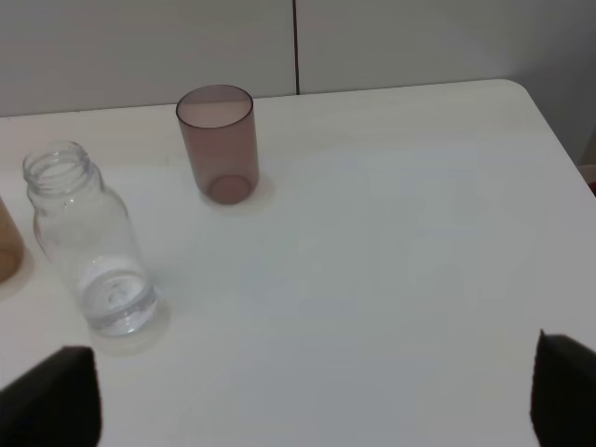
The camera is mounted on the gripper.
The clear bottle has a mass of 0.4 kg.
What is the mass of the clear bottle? 0.4 kg
Looking at this photo, what's the depth of the spot at pixel [534, 237] in centimeters? Round it. Don't use digits. forty-nine centimetres
Checking: how far is the bottle at [88, 240] from my camera right now in centimeters? Round it. Don't use digits. thirty-eight centimetres
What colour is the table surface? White
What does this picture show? A white tabletop holds a clear bottle with no lid, a mauve cup and a partly visible tan object at the left edge, with dark gripper tips in the lower corners.
How far does the camera sit from the pink-mauve cup at [219, 142] in centimeters? Round it. Don't use digits. fifty centimetres
Going by depth from the camera, is the spot at pixel [128, 372] the nearer one relative to the spot at pixel [271, 68]? yes
